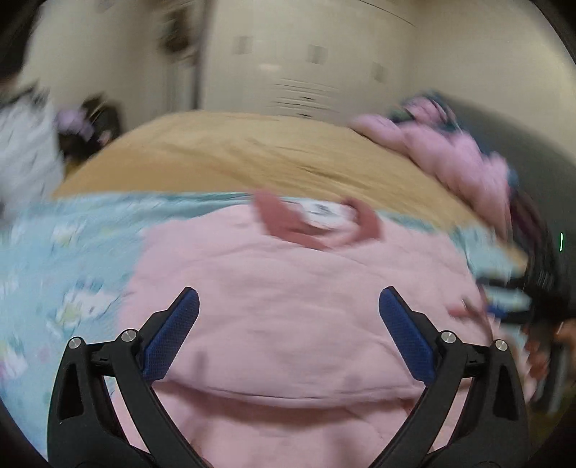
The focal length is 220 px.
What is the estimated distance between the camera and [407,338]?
2.98 inches

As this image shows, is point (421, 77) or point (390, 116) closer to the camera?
point (390, 116)

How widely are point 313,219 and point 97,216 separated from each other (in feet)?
1.369

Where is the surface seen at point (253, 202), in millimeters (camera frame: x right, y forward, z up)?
(-56, 358, 44)

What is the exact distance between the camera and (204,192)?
447mm

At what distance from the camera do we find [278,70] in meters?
1.918

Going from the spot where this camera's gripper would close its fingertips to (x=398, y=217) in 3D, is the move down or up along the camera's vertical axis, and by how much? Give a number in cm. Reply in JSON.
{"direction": "up", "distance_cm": 6.4}

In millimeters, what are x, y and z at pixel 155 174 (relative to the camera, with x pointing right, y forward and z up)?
(-343, 491, 144)

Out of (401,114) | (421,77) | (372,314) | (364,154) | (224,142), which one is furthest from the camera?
(421,77)

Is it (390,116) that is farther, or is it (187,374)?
(390,116)

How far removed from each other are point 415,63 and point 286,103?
173.0 cm

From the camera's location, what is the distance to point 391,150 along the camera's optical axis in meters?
1.223

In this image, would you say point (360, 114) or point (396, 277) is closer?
point (396, 277)

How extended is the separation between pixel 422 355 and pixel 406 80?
3138mm

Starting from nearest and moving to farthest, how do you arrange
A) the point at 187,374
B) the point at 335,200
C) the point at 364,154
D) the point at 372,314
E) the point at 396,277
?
the point at 187,374
the point at 372,314
the point at 396,277
the point at 335,200
the point at 364,154

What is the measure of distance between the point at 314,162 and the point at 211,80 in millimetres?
2005

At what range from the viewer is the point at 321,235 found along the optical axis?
0.357m

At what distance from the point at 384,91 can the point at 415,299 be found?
9.239 ft

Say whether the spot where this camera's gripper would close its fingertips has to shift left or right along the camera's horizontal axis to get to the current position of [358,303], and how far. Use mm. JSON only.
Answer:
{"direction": "right", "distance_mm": 71}

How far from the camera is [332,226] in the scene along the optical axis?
0.375m

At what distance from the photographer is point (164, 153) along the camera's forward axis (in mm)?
613

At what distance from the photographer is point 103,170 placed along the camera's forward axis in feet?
1.562

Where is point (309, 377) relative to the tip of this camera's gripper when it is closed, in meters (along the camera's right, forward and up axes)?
(0.017, 0.017, -0.082)

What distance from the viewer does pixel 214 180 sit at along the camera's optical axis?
50.0cm

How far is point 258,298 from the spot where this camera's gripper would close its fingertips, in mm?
79

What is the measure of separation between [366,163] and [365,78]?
6.597 ft

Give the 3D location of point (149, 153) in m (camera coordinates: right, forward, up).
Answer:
(-0.459, 0.606, 0.253)
